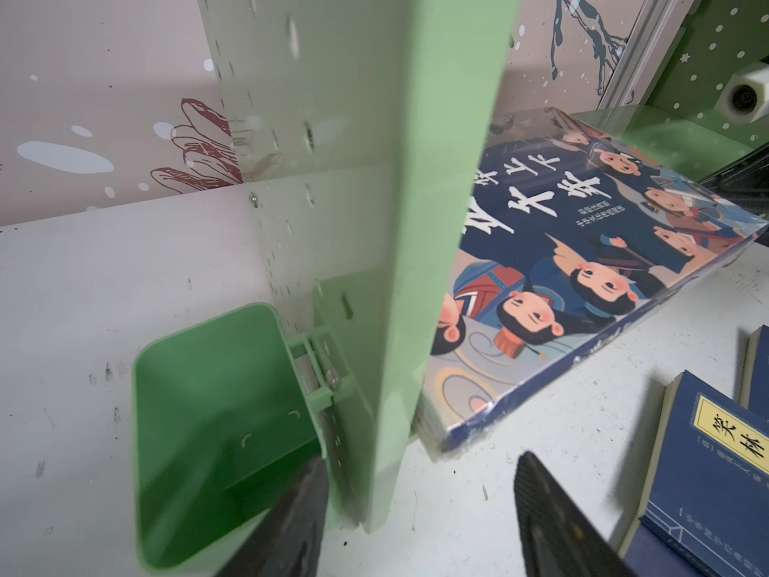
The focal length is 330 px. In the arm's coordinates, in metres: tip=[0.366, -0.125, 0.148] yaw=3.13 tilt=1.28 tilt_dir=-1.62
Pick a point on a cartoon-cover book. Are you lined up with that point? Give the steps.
Cartoon-cover book: at (592, 231)
Spot straight below the gripper: (390, 559)
Offset right in the picture ≈ 0.086 m
Offset up in the picture ≈ 0.098 m
Picture right, in the arm's axes = (cos(yaw), sin(yaw)) = (cos(3.13), sin(3.13)) = (-1.000, 0.012)
Picture up, in the arm's axes = (-sin(yaw), cos(yaw)) = (-0.012, -1.000)
Move = offset right * picture right + offset up * picture up = 0.086 * (-1.000, 0.012) + 0.098 * (-0.012, -1.000) = (-0.087, -0.097) m
New position = tip + move = (0.366, -0.125) + (-0.087, -0.097) = (0.279, -0.222) m
Distance to move = sqrt((-0.087)^2 + (-0.097)^2) = 0.130 m
Lined up (within 0.02 m)? 0.130 >= 0.02, so no
